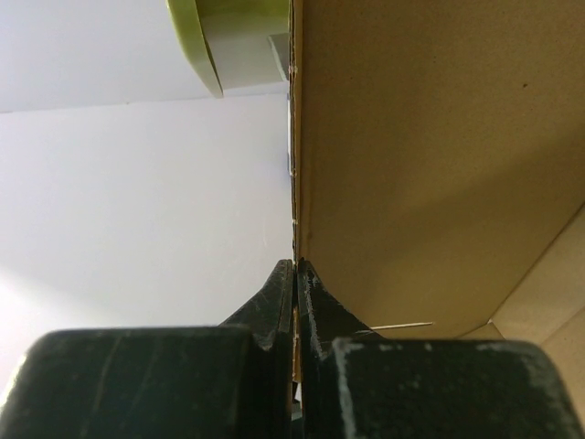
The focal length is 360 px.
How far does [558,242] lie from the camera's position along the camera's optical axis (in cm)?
18.4

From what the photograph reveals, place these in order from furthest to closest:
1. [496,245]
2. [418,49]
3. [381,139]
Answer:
[496,245] → [381,139] → [418,49]

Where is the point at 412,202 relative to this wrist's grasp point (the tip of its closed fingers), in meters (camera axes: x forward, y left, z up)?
(0.010, -0.052, 0.028)

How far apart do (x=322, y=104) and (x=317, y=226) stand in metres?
0.057

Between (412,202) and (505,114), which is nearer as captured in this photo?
(505,114)

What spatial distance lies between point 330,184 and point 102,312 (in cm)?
71.7

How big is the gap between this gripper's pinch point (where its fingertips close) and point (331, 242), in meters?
0.029

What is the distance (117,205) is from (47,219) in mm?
141

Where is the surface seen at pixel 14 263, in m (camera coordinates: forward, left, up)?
(0.710, 0.571, -0.077)

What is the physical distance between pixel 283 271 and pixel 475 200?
0.313 ft

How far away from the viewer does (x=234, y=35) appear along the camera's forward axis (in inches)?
5.80

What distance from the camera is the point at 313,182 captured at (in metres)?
0.147

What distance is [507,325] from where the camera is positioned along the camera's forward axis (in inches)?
8.88

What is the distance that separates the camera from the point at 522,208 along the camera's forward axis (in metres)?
0.166

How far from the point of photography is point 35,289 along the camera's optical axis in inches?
27.71

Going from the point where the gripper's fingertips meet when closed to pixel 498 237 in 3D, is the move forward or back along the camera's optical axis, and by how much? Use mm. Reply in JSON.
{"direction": "forward", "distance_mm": 30}

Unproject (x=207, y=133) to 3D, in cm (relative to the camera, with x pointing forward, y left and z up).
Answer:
(82.7, 21.4, 21.2)

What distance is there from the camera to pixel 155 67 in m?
0.722

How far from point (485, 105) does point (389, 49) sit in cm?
4.3

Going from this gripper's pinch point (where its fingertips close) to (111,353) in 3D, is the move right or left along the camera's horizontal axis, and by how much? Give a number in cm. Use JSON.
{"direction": "left", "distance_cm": 1.6}

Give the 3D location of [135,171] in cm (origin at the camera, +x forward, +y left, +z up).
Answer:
(78.5, 36.0, 11.7)

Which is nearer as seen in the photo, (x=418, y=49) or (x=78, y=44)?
(x=418, y=49)

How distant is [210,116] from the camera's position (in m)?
0.837

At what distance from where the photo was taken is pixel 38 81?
2.298 feet

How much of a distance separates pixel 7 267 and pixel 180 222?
344 millimetres

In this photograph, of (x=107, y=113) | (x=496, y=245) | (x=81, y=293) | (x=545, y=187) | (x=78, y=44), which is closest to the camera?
(x=545, y=187)
